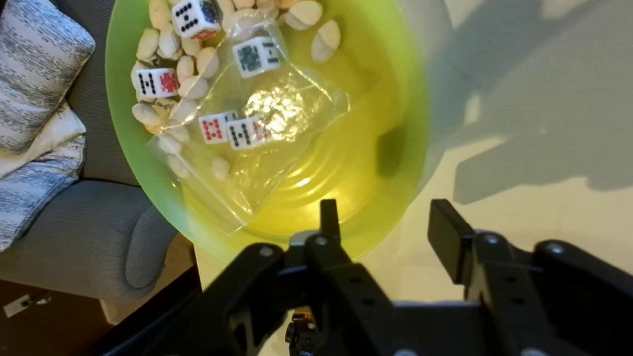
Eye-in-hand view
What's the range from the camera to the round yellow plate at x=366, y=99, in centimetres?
18.4

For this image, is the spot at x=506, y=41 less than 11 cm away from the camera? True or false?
false

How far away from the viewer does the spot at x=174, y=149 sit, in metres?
0.224

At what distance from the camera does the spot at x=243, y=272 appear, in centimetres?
10.7

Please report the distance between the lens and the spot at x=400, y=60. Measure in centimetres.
16.9

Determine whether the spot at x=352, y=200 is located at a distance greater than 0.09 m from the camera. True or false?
true

